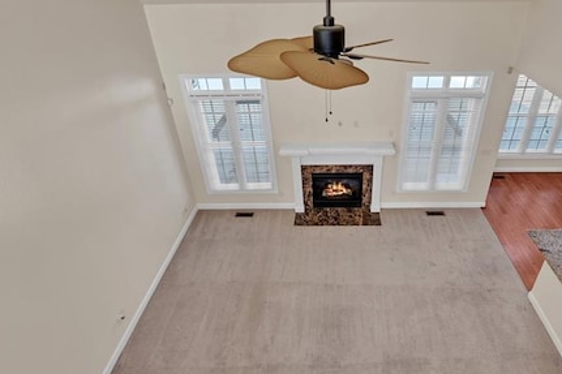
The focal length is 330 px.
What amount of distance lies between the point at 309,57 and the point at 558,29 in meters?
3.43

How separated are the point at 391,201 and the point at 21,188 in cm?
462

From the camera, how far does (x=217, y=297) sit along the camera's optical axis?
4414 millimetres

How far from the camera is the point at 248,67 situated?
5.31 ft

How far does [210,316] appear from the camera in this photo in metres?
4.21

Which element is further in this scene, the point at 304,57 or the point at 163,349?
the point at 163,349

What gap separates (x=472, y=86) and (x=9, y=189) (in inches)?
200

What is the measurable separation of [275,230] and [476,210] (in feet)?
11.1

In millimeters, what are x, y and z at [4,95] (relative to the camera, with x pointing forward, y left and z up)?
(2588, 1878, 659)

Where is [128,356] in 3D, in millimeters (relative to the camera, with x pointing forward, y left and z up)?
(3925, 1519, -1734)

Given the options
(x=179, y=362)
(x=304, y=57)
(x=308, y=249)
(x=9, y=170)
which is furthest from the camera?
(x=308, y=249)

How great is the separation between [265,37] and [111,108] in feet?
6.51

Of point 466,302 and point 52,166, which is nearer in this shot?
point 52,166

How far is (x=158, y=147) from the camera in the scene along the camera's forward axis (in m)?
4.65

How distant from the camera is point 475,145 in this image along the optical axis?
460 cm

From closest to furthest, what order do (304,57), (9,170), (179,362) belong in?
(304,57), (9,170), (179,362)

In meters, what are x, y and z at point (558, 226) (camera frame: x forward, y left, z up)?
(4.62, -4.42, -0.63)

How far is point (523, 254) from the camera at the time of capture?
4.30 metres

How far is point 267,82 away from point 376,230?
2.78 metres

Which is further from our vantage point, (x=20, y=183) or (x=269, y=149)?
(x=269, y=149)

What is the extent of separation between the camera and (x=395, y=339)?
11.8 feet

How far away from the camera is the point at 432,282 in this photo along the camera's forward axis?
13.6 feet

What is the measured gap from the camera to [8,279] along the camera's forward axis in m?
2.70
